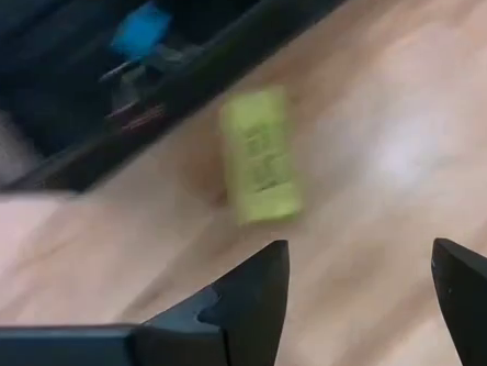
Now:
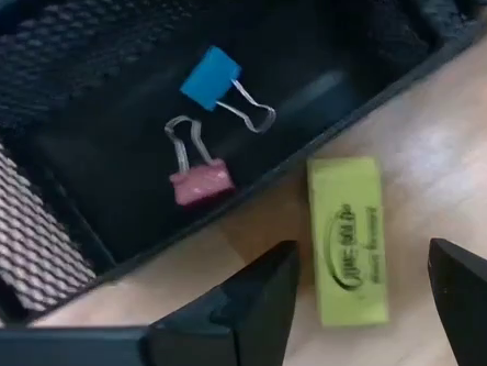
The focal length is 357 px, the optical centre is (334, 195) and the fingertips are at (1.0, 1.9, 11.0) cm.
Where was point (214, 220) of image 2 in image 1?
[149, 149]
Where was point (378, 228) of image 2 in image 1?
[281, 141]
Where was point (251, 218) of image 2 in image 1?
[178, 146]
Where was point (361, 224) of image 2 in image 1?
[266, 140]
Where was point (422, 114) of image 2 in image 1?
[312, 55]
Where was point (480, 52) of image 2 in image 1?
[350, 5]
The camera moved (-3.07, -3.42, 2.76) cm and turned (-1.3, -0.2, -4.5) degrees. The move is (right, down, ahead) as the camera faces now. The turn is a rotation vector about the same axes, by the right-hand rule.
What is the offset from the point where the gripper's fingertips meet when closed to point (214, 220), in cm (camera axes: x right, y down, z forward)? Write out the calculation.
Same point in image 1: (149, 149)
Lens distortion: small
Corrected for the turn = (149, 149) rotated by (1.3, 0.2, 4.5) degrees = (154, 126)
Shift in y = 126 − 220 = -94 px
Pixels from centre = 126 − 195 = -69 px
Depth = (focal length × move down − pixels from centre × move ahead) ÷ shift = (357 × (-3.42) − (-69) × 2.76) ÷ (-94) = (-1220.94 − (-190.44)) ÷ (-94) = -1030.5 ÷ (-94) = 11.0 cm
Right of the camera = (x − centre x) × depth ÷ focal length = (214 − 334) × 11.0 ÷ 357 = -3.7 cm
Down from the camera = (y − centre y) × depth ÷ focal length = (220 − 195) × 11.0 ÷ 357 = 0.8 cm
Offset = (right, down, depth) − fingertips = (-3.7, 0.8, 11.0) − (1.0, 1.9, 11.0) = (-4.7, -1.1, 0.0) cm
Between the fingers? maybe
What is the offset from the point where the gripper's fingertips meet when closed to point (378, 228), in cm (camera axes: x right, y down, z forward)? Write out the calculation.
Same point in image 1: (281, 141)
Lens distortion: small
Corrected for the turn = (281, 141) rotated by (1.3, 0.2, 4.5) degrees = (287, 129)
Shift in y = 129 − 228 = -99 px
Pixels from centre = 129 − 195 = -66 px
Depth = (focal length × move down − pixels from centre × move ahead) ÷ shift = (357 × (-3.42) − (-66) × 2.76) ÷ (-99) = (-1220.94 − (-182.16)) ÷ (-99) = -1038.78 ÷ (-99) = 10.5 cm
Right of the camera = (x − centre x) × depth ÷ focal length = (378 − 334) × 10.5 ÷ 357 = 1.3 cm
Down from the camera = (y − centre y) × depth ÷ focal length = (228 − 195) × 10.5 ÷ 357 = 1.0 cm
Offset = (right, down, depth) − fingertips = (1.3, 1.0, 10.5) − (1.0, 1.9, 11.0) = (0.3, -0.9, -0.5) cm
Between the fingers? maybe
